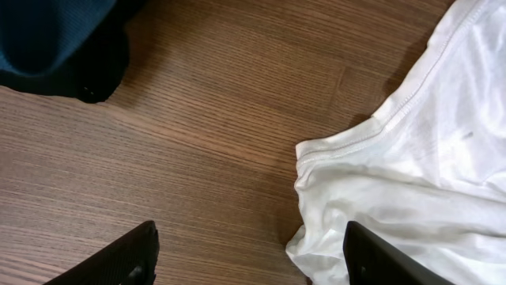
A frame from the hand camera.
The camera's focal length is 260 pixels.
**If the gripper moves 48 millimetres in the direction it points, is it still short of the white fabric at 405,175, or not? True or false?**
True

**Tell me the sideways offset of the white fabric at 405,175 relative to the end effector. Use mm. A rough figure will do.**
133 millimetres to the right

